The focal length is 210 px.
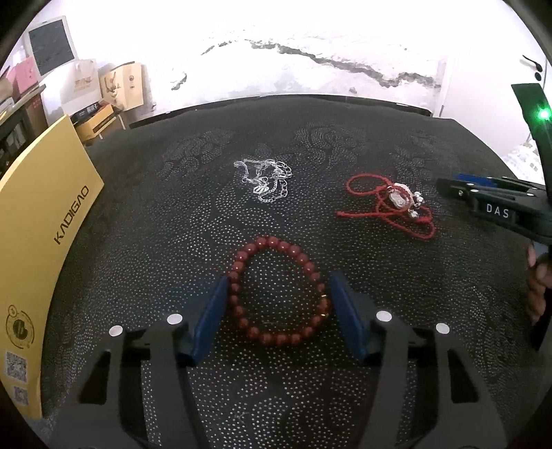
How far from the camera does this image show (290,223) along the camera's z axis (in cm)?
15.1

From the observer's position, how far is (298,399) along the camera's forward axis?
3.16 inches

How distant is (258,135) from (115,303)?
0.733 feet

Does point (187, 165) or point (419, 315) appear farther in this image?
point (187, 165)

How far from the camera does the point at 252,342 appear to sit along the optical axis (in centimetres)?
10.1

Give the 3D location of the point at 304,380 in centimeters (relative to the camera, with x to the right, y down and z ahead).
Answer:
(1.4, 8.2, 8.7)

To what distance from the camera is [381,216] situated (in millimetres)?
143

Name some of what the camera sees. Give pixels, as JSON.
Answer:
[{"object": "flat yellow cardboard box", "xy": [41, 221]}]

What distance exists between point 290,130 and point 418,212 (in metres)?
0.17

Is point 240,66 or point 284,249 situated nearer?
point 284,249

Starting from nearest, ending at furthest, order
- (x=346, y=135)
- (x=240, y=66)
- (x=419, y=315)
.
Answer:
(x=419, y=315) < (x=346, y=135) < (x=240, y=66)

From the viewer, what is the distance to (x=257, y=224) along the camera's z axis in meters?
0.15

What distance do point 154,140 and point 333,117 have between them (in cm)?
26.1

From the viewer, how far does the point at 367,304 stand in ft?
0.27

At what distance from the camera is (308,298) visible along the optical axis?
0.381ft

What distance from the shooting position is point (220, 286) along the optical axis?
105mm

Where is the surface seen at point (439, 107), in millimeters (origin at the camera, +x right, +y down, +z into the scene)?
(1312, -939, 1138)

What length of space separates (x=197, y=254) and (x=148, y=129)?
28.8 cm
